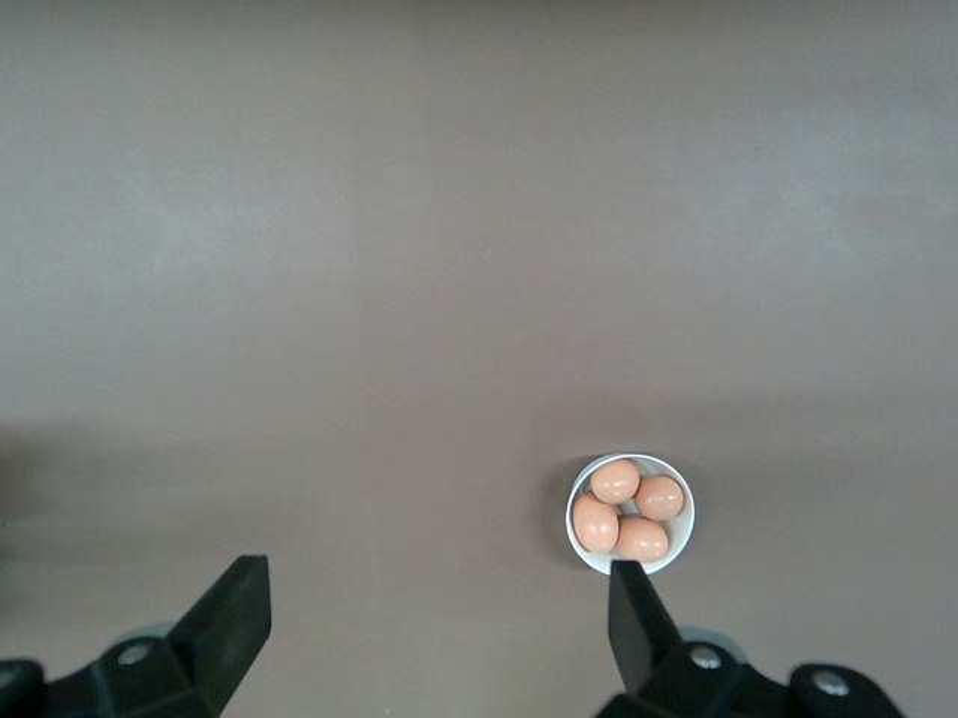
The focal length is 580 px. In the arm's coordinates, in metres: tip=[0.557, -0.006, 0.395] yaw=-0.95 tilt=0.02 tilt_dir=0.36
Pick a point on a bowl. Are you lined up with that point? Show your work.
Bowl: at (680, 524)
Spot straight below the gripper: (465, 384)
Offset right in the image ~ 0.195 m
Offset up in the image ~ -0.126 m
Image right, in the arm's axes = (cos(yaw), sin(yaw)) = (cos(-0.95), sin(-0.95)) = (0.582, -0.813)
Image up, in the arm's axes = (-sin(yaw), cos(yaw)) = (0.813, 0.582)
Move = offset right * image right + offset up * image up = 0.195 * (0.582, -0.813) + (-0.126) * (0.813, 0.582) = (0.011, -0.232) m
Goal = tip + move = (0.557, -0.006) + (0.011, -0.232) = (0.568, -0.238) m
Distance to move = sqrt(0.011**2 + (-0.232)**2) = 0.232 m
Lined up (within 0.02 m)? 0.232 >= 0.02, so no
